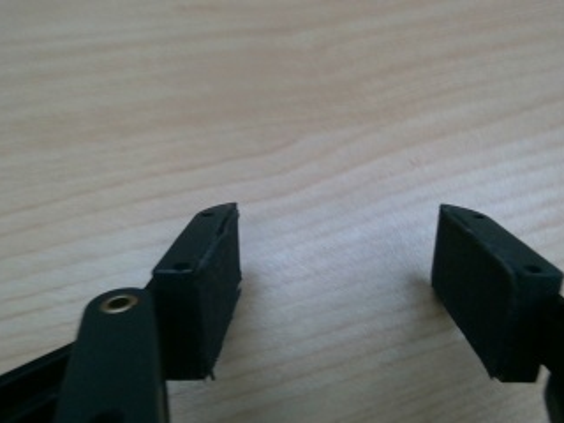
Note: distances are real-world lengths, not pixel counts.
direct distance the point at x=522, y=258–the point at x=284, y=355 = 2.4 in
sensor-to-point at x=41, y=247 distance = 4.8 in
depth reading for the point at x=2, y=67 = 6.5 in
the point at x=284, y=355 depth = 3.9 in
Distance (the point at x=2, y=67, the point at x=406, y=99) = 6.6 in
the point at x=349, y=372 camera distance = 3.8 in
